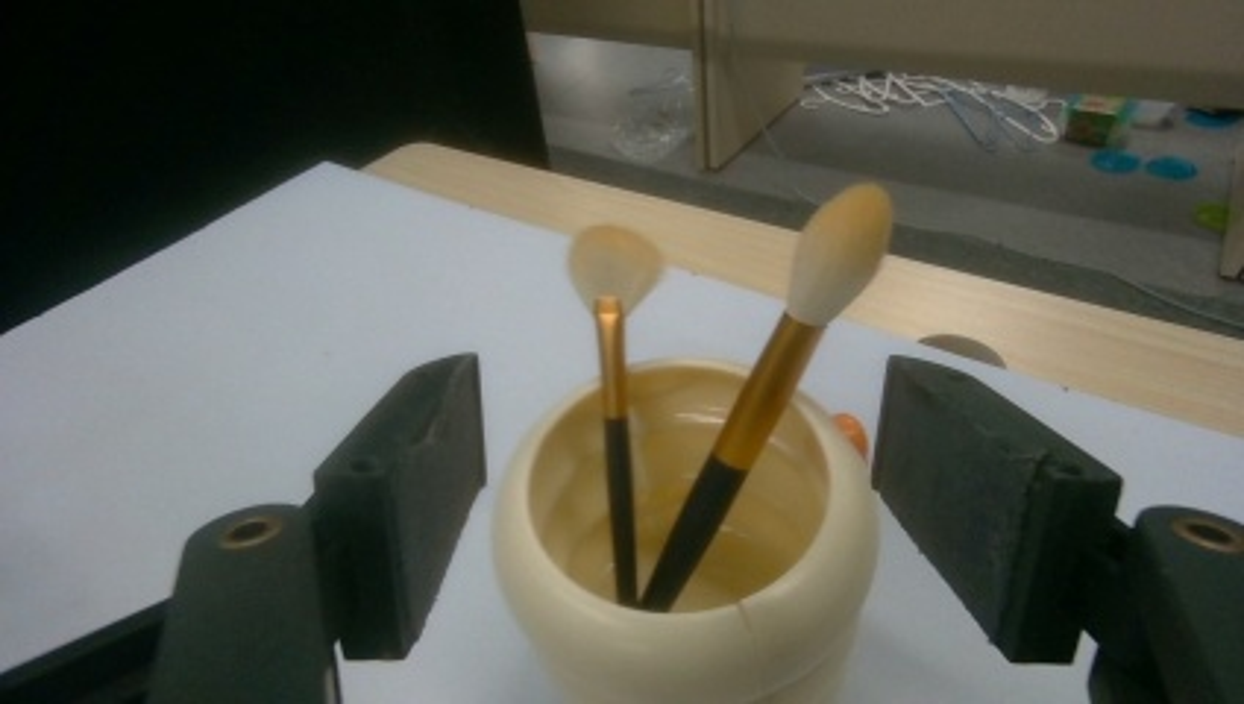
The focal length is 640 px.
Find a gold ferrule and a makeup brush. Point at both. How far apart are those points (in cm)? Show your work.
Gold ferrule: pixel (770, 385), depth ~ 16.8 cm
Makeup brush: pixel (843, 242), depth ~ 15.3 cm
Offset across the image ~ 3.8 cm
Depth offset = 16.8 - 15.3 = 1.5 cm
Total distance = sqrt(offset across the image**2 + depth offset**2) = sqrt(3.8**2 + 1.5**2) = 4.1 cm
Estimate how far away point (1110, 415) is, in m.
0.28
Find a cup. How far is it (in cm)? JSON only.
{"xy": [749, 643], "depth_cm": 14.0}
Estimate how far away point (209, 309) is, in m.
0.43
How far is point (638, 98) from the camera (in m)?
2.22
